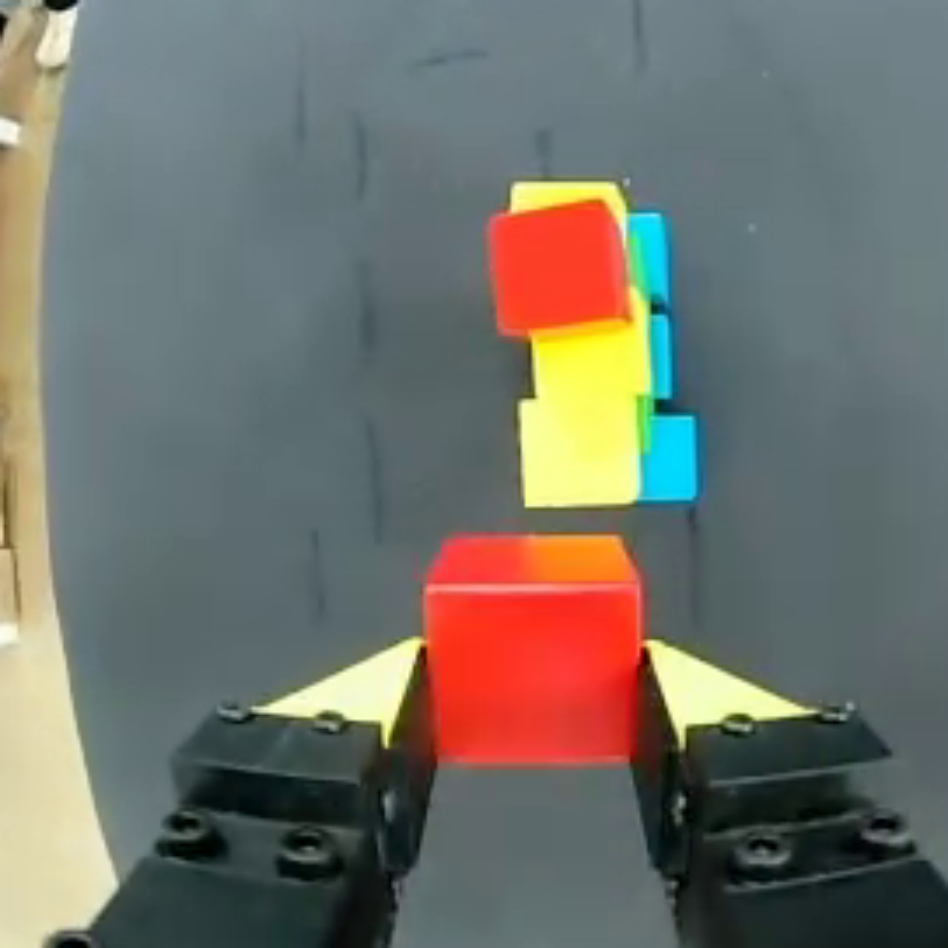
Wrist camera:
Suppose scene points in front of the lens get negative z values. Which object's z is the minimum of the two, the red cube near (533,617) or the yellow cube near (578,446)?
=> the yellow cube
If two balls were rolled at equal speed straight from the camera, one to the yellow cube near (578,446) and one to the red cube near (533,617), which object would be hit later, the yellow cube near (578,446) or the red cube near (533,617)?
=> the yellow cube
